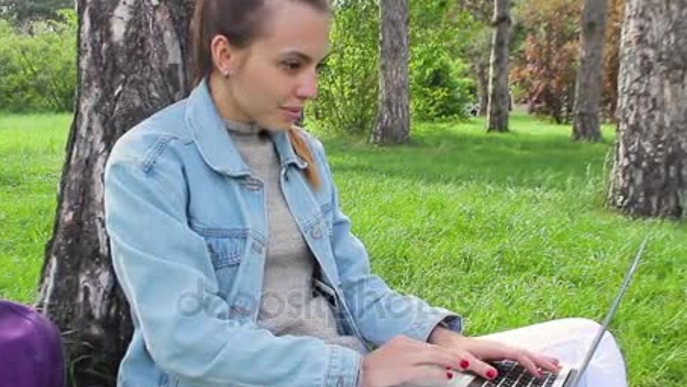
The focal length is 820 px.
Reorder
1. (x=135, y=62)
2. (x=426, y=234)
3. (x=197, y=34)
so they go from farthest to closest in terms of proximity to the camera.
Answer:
(x=426, y=234), (x=135, y=62), (x=197, y=34)

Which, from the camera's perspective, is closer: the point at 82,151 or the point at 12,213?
the point at 82,151

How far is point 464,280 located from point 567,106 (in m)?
22.8

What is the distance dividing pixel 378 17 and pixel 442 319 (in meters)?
12.7

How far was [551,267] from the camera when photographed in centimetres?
448

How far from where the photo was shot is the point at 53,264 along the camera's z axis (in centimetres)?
271

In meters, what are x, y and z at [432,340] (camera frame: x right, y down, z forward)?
(0.24, 0.40, 2.24)

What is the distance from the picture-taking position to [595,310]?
3.73 m

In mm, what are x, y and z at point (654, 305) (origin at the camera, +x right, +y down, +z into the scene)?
(1438, 520, 3834)

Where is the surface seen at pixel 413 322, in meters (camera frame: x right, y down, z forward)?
(0.19, 0.36, 2.27)

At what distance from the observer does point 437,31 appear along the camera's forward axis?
16.3m

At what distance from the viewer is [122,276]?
1.86m

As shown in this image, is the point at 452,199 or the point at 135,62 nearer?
the point at 135,62

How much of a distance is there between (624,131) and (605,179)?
25.2 inches

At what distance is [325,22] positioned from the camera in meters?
2.02

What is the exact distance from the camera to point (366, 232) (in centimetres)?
508

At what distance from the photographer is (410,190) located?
7.10 m

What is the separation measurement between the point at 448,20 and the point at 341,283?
1540cm

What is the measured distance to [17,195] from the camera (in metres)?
7.15

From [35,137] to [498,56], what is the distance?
916 cm

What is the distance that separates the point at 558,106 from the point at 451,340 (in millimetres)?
24851

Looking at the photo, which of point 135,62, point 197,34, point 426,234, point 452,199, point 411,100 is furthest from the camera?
point 411,100
